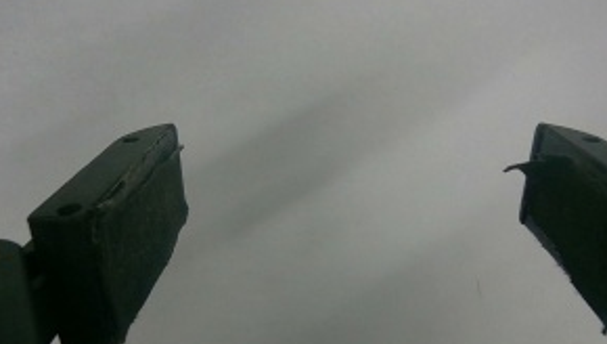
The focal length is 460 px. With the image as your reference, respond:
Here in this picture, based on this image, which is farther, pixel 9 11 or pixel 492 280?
pixel 492 280

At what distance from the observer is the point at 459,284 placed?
0.174 metres

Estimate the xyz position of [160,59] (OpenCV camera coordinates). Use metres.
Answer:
(-0.048, -0.038, 0.154)

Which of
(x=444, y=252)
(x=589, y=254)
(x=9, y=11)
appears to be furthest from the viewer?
(x=444, y=252)

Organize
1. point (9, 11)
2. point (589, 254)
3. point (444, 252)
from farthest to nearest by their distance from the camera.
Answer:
point (444, 252) > point (9, 11) > point (589, 254)

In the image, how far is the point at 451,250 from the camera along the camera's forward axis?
0.566ft

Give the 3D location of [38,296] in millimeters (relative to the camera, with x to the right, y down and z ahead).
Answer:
(-40, 19, 70)

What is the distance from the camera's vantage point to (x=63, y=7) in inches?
5.88

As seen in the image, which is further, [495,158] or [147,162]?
[495,158]

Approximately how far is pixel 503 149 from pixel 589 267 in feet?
0.328

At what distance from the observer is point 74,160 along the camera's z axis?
15.1cm

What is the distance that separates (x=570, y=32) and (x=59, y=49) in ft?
0.628

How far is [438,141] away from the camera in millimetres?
171

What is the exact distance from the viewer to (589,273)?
3.24 inches

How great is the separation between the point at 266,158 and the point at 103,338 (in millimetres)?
93

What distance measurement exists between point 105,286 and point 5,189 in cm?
10.0

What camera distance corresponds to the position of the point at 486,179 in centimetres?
17.4

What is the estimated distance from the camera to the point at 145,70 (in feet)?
0.504

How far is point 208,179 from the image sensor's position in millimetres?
158

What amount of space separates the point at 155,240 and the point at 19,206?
3.32 inches

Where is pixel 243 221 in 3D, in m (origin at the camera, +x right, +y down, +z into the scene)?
(-0.020, 0.017, 0.160)

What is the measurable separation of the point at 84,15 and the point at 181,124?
47 mm
